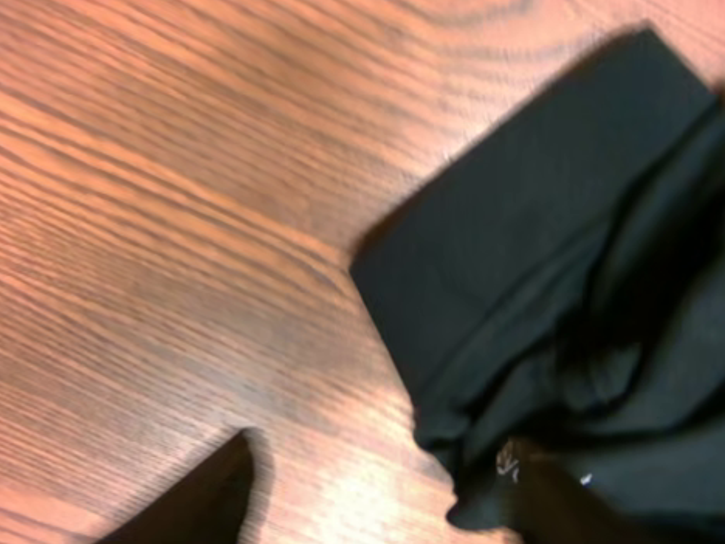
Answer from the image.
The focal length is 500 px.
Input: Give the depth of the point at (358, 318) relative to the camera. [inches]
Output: 8.5 in
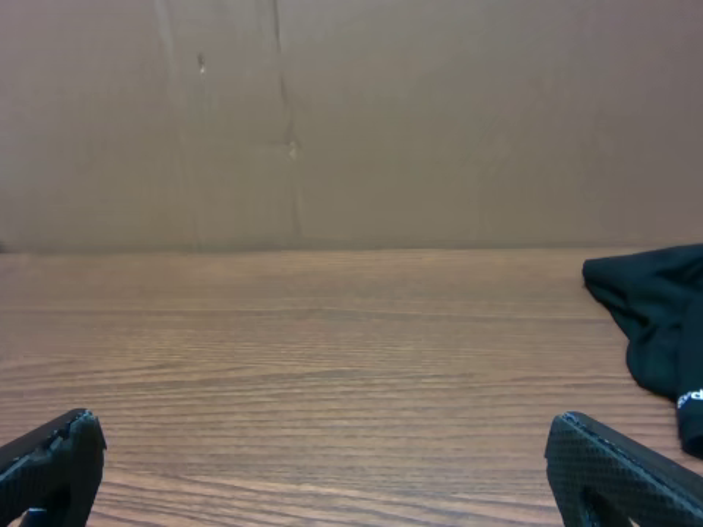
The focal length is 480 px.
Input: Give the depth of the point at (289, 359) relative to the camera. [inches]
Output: 17.0 in
